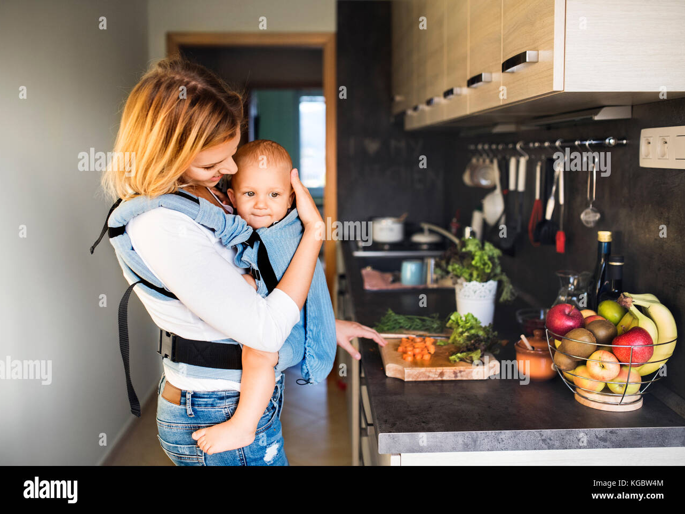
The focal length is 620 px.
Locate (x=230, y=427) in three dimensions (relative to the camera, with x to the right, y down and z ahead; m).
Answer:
(-0.22, 0.33, 1.20)

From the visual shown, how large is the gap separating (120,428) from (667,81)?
2.91 metres

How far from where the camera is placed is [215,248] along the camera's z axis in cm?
114

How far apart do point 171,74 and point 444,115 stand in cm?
121

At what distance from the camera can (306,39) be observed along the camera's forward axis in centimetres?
391

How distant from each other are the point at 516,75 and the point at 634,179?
438mm

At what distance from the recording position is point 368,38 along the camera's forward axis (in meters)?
3.91

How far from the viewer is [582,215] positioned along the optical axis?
5.55 feet

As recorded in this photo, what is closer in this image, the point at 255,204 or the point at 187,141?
the point at 187,141

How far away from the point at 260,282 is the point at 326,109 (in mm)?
2954

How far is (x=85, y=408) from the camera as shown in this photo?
104 inches

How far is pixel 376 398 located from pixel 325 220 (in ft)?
8.99

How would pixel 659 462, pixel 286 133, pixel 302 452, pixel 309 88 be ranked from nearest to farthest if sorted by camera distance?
pixel 659 462 < pixel 302 452 < pixel 309 88 < pixel 286 133

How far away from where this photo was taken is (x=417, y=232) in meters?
3.84

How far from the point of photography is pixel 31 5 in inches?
85.8

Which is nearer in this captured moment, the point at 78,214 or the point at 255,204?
the point at 255,204

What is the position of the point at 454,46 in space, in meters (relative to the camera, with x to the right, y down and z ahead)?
(0.35, -0.66, 1.93)

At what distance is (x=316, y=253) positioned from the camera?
1203 mm

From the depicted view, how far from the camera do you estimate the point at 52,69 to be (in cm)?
235

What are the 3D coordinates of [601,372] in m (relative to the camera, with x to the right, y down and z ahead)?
(0.54, 0.24, 1.28)

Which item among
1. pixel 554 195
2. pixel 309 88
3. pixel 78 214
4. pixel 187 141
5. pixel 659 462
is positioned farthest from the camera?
pixel 309 88

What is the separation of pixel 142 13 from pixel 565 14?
10.4 ft

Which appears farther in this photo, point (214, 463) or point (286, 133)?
point (286, 133)
